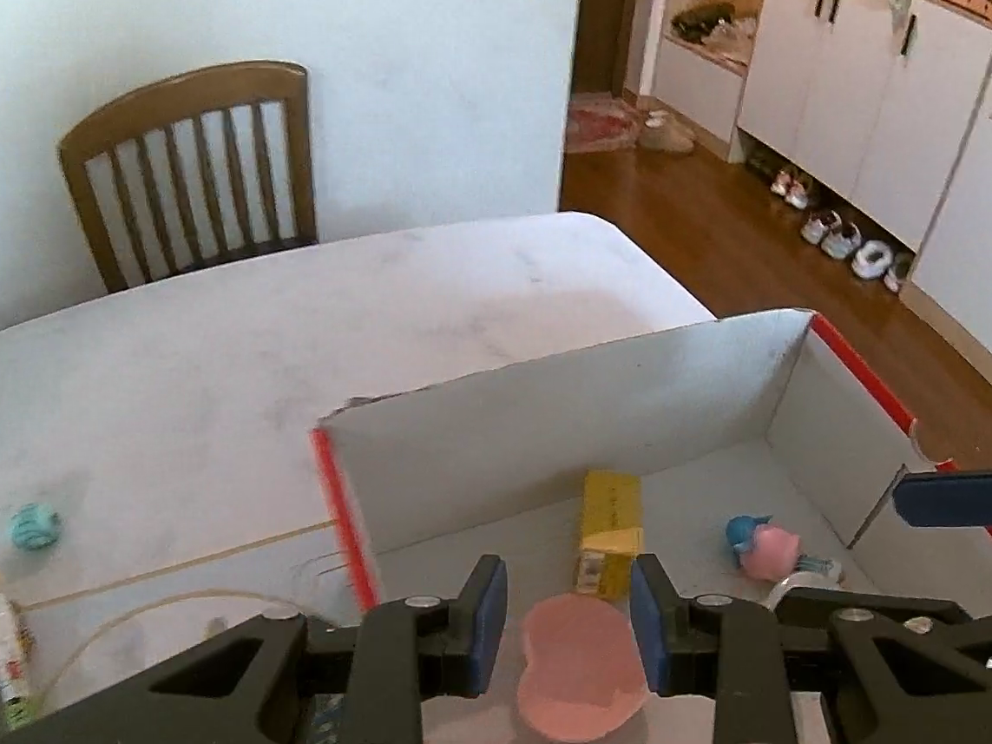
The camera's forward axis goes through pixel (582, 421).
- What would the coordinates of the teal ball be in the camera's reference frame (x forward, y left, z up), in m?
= (0.301, 0.331, -0.065)
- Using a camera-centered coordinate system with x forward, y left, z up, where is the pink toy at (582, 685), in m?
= (0.292, -0.007, -0.129)
